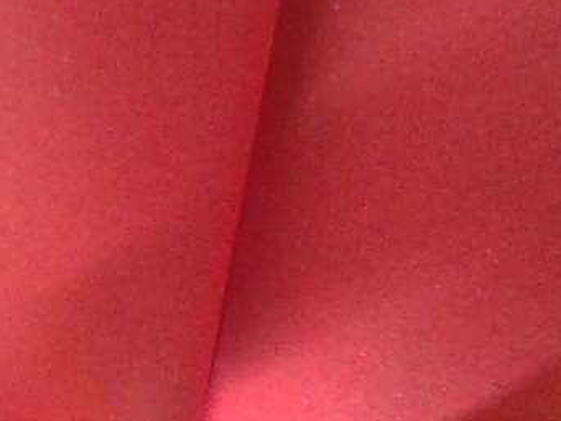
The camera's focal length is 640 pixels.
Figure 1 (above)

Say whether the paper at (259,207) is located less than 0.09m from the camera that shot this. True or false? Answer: True.
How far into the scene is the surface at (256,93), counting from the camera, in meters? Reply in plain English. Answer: The depth of the surface at (256,93) is 0.067m.
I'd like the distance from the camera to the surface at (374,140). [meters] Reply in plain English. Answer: The surface at (374,140) lies at roughly 0.065m from the camera.
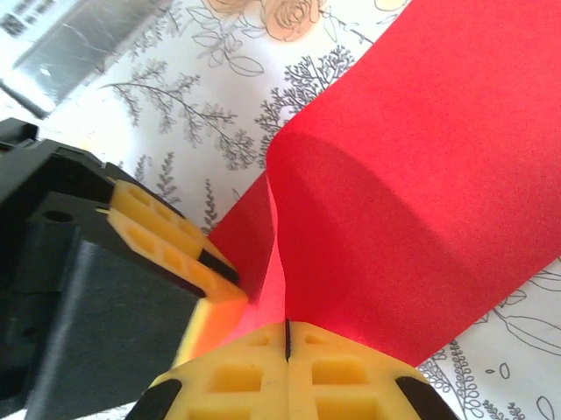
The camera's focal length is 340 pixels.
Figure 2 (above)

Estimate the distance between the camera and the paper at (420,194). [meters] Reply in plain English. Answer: Judging by eye, the paper at (420,194) is 0.117m from the camera.
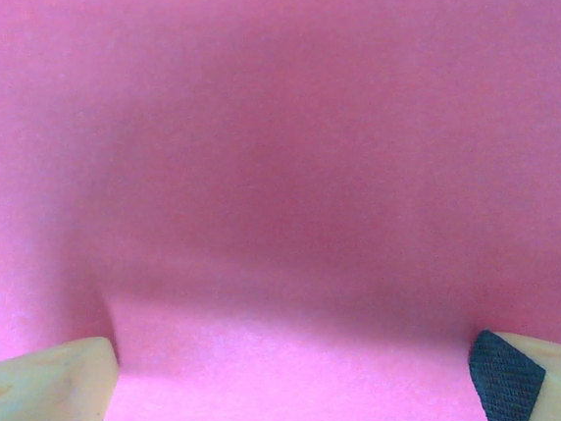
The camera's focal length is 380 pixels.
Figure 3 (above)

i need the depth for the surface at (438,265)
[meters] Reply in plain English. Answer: The depth at the surface at (438,265) is 0.088m.
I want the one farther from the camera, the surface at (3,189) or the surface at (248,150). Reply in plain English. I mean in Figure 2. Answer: Comparing how far the surface at (3,189) and the surface at (248,150) are from the camera, the farther is the surface at (248,150).
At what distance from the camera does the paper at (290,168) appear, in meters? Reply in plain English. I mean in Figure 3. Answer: The paper at (290,168) is at a depth of 0.083m.
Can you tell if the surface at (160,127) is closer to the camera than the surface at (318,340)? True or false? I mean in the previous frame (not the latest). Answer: False.
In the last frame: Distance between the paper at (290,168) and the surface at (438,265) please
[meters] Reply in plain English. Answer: In the real scene, the paper at (290,168) and the surface at (438,265) are separated by 0.041m, point to point.
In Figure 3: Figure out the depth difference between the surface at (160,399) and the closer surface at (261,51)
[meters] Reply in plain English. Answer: The surface at (160,399) is farther from the camera than the surface at (261,51) by 0.026m.
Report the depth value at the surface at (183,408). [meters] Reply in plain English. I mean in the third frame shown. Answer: The range from the camera to the surface at (183,408) is 0.103m.
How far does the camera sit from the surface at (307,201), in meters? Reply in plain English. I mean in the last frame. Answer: Seen from the camera, the surface at (307,201) lies at a depth of 0.085m.
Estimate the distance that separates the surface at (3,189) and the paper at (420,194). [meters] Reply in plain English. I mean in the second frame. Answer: The surface at (3,189) and the paper at (420,194) sit about 0.118m from each other.
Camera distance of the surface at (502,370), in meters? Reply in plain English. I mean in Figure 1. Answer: Judging by eye, the surface at (502,370) is 0.069m from the camera.
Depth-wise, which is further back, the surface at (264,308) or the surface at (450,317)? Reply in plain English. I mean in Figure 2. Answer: Of the two, the surface at (264,308) and the surface at (450,317), the farther is the surface at (264,308).
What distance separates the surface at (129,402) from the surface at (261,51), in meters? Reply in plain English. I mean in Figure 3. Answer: The vector from the surface at (129,402) to the surface at (261,51) has a length of 0.095m.
